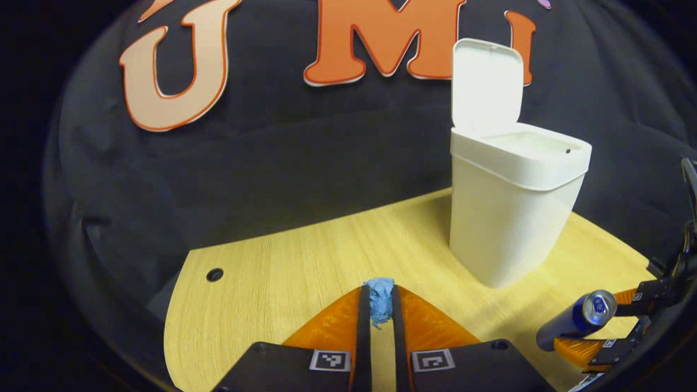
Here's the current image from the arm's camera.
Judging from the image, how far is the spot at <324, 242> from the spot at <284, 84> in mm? 403 millimeters
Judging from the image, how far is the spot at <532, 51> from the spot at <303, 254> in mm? 950 millimeters
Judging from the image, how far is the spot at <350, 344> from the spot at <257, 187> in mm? 409 millimeters
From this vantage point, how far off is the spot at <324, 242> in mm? 541 millimeters
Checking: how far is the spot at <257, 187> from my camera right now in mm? 428 millimeters
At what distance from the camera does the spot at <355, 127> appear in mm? 417 millimeters
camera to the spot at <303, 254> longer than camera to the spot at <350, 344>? yep
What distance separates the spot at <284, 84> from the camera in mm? 336 millimeters
